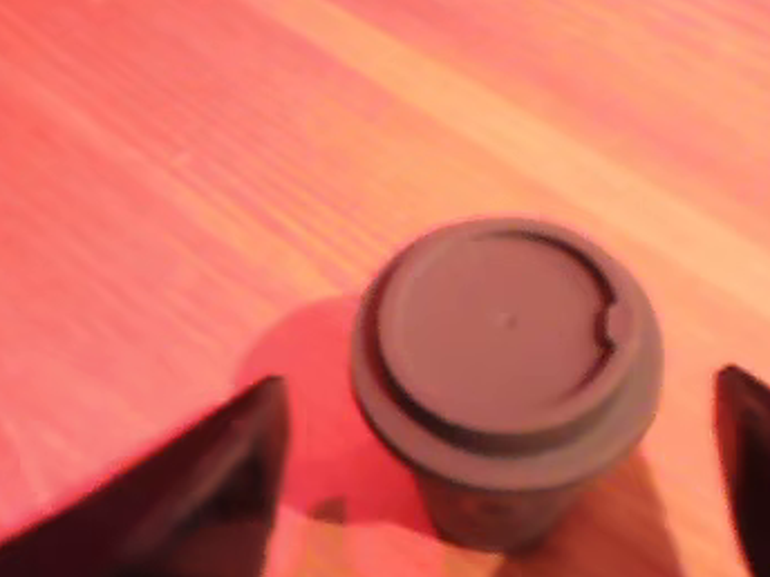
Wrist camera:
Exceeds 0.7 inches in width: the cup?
Yes.
